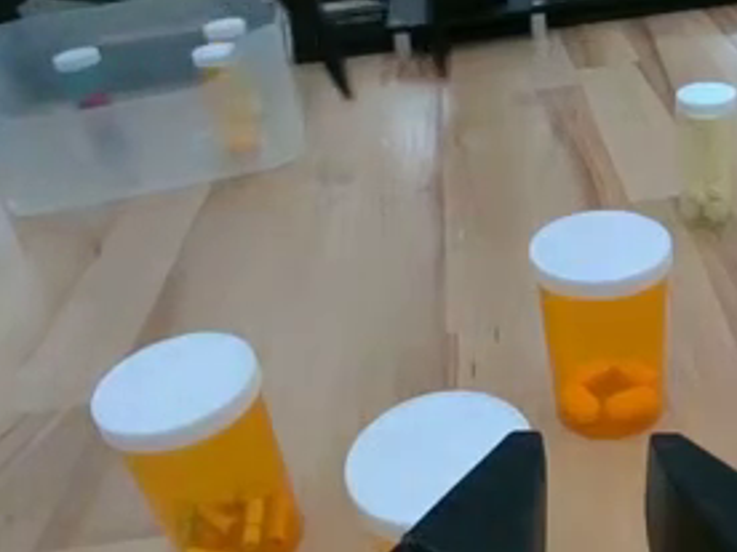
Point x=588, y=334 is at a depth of 10.5 in.
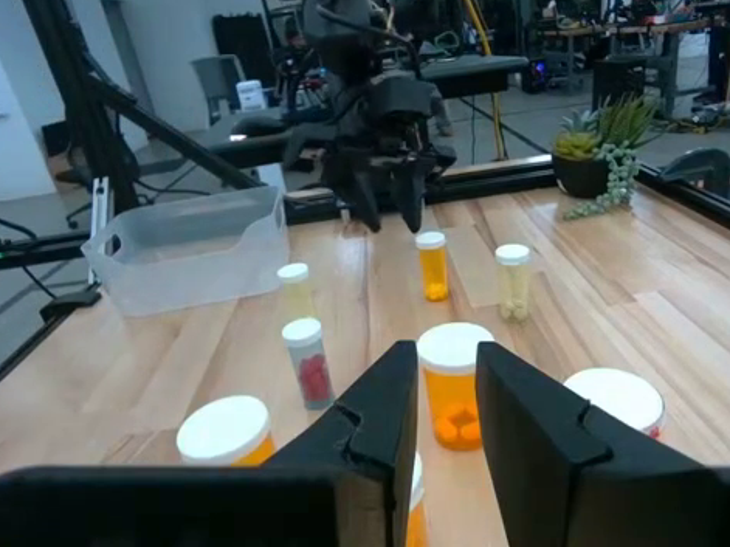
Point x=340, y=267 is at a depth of 22.9 in.
